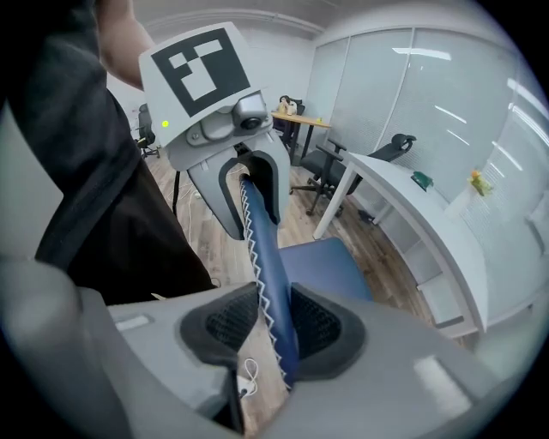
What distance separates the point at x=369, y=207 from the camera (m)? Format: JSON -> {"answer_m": 1.537}
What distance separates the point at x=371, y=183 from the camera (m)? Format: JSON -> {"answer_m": 0.543}
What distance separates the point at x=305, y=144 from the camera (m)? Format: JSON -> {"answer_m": 2.086}
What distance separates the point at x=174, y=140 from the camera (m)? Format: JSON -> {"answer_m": 0.081}
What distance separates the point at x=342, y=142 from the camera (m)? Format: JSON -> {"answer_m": 1.717}
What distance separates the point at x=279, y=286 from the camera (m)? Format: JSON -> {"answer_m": 0.097}
